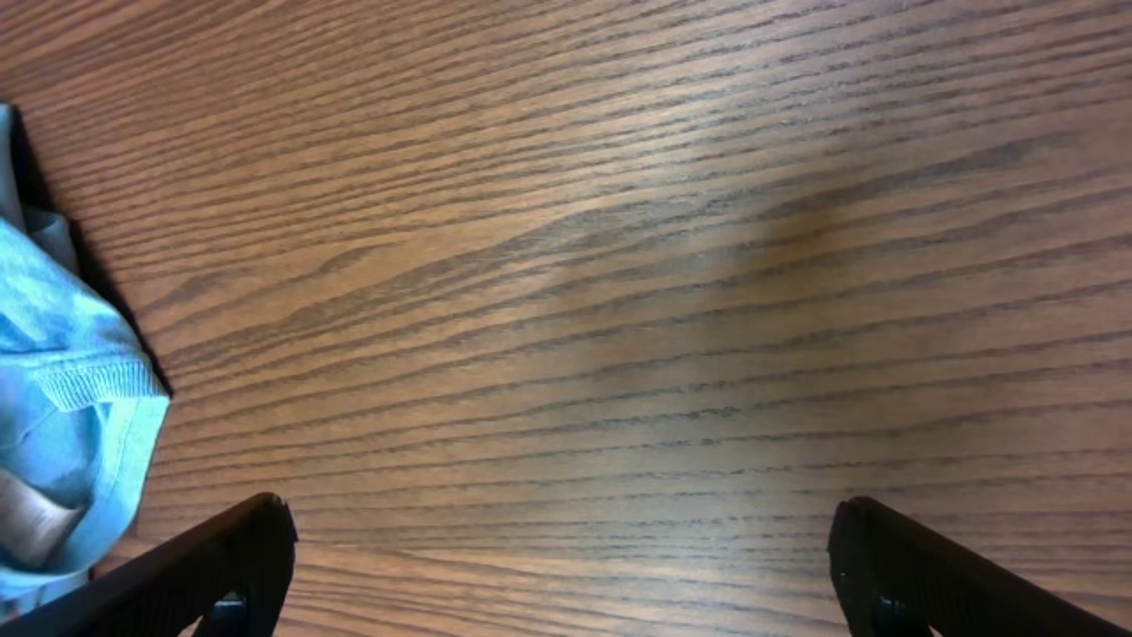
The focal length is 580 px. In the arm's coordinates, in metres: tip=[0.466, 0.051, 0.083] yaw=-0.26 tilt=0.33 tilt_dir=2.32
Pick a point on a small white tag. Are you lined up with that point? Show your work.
Small white tag: at (38, 522)
Spot straight below the gripper: (643, 359)
Offset right in the picture: about -0.271 m
Offset up in the picture: about -0.099 m
Picture right, in the arm's axes = (cos(yaw), sin(yaw)) = (cos(-0.26), sin(-0.26)) = (0.966, -0.257)
Picture up, in the arm's axes = (-sin(yaw), cos(yaw)) = (0.257, 0.966)
Move = offset right * picture right + offset up * picture up = -0.271 * (0.966, -0.257) + (-0.099) * (0.257, 0.966) = (-0.287, -0.026) m
Target = tip + move = (0.466, 0.051) + (-0.287, -0.026) = (0.179, 0.025) m
Length of the move = sqrt((-0.287)^2 + (-0.026)^2) = 0.288 m
Lined up (within 0.02 m)? 0.288 >= 0.02, so no
